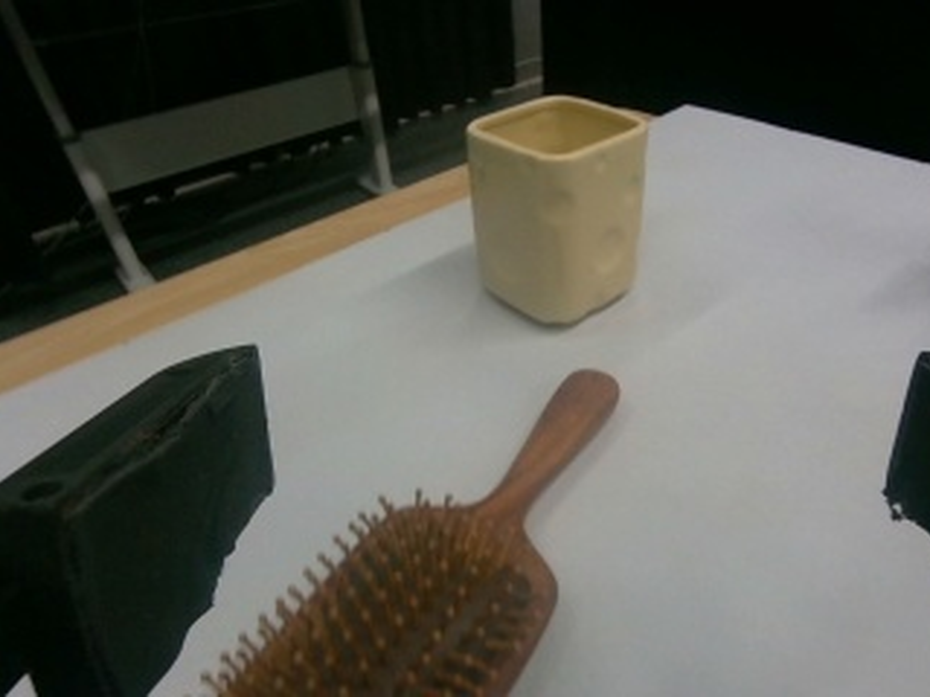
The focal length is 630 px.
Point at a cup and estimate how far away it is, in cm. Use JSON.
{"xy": [559, 204], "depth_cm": 33.3}
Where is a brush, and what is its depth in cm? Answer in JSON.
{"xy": [434, 579], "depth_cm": 22.7}
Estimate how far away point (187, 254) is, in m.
1.719
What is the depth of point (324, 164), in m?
2.194
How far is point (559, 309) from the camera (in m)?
0.376
